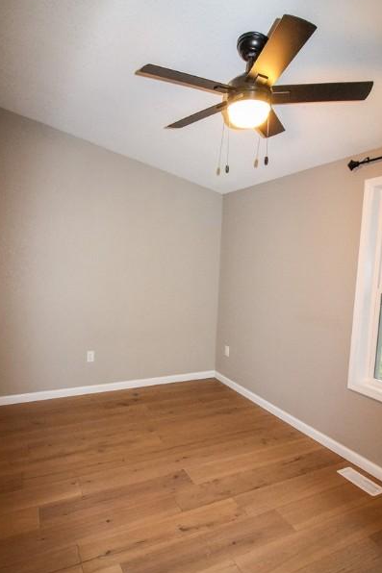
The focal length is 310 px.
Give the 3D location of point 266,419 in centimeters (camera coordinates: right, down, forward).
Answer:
(74, 132, 312)

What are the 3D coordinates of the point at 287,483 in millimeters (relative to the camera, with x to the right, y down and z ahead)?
(670, 1383, 2211)

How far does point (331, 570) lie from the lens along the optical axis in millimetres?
1579

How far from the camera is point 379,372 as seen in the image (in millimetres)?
2473

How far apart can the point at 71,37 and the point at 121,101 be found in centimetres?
59

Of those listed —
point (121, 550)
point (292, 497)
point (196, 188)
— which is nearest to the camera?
point (121, 550)

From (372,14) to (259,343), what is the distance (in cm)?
271

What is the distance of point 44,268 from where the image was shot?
10.3 ft

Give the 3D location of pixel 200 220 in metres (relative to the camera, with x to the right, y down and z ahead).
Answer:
(0.11, -0.81, 3.93)

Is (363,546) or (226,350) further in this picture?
(226,350)

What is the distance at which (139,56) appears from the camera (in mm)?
1860

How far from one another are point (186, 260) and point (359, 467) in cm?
261

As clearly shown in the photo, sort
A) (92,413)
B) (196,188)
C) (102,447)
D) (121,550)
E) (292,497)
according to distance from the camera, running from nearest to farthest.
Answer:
(121,550) → (292,497) → (102,447) → (92,413) → (196,188)

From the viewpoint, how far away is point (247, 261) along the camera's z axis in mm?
3631

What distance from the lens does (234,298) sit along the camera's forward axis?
384 centimetres

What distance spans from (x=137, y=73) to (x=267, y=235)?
92.4 inches

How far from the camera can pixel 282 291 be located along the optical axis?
3.16 metres

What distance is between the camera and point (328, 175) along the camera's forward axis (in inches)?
107

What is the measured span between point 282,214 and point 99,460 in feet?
8.89

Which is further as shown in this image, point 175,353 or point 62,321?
point 175,353

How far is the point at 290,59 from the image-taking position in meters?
1.27

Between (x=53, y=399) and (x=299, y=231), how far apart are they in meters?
3.02

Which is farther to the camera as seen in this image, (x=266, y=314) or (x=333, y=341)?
(x=266, y=314)
